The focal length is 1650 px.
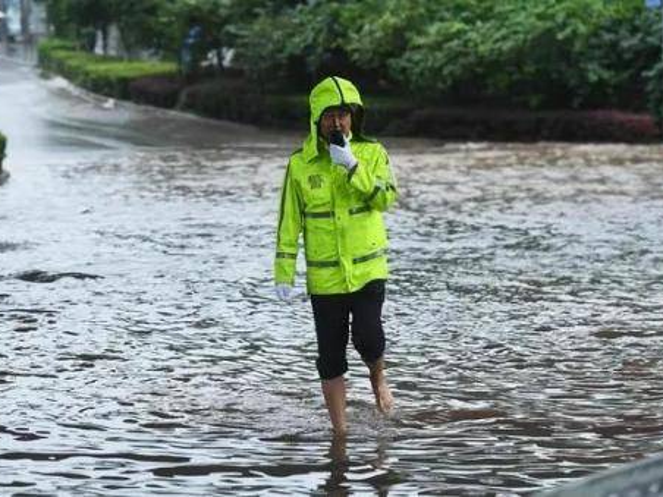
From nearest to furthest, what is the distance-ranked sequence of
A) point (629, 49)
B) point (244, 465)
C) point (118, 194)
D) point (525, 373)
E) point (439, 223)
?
point (244, 465)
point (525, 373)
point (439, 223)
point (118, 194)
point (629, 49)

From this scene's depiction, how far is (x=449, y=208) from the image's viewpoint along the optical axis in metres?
19.4

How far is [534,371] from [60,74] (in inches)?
1991

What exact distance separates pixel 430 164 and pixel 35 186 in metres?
6.73

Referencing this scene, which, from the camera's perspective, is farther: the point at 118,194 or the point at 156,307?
the point at 118,194

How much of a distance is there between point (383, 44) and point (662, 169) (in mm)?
13546

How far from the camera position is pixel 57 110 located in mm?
42407

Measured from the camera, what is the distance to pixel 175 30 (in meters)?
44.5

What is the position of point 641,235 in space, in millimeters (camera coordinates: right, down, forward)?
(3085, -131, 16482)

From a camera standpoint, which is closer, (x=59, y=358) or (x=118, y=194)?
(x=59, y=358)

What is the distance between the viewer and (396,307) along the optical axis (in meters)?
12.1

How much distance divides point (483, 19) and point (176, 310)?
27124mm

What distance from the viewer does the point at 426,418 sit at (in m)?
8.46

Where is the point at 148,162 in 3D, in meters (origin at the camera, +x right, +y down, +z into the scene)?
(-3.03, -1.44, 27.34)

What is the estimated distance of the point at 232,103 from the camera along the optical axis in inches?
1592

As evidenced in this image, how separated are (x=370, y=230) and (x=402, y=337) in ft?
10.3

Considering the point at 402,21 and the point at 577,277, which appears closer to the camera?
the point at 577,277

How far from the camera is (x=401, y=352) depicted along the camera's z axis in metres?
10.3

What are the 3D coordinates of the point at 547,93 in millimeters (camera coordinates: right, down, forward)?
(4577, -3290, 35029)

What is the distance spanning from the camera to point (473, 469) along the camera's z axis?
735 centimetres

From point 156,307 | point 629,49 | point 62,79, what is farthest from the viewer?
point 62,79

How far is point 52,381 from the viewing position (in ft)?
30.8

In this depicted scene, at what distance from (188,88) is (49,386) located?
35.0 m
